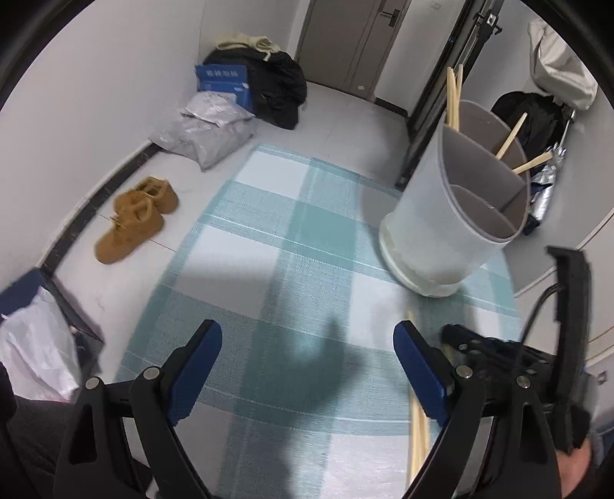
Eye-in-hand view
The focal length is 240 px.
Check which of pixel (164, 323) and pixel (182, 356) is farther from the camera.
pixel (164, 323)
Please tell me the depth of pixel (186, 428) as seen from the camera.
115 millimetres
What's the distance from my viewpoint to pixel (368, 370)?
170 millimetres
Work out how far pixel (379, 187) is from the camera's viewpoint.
311 millimetres
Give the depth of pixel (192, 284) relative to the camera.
173 millimetres
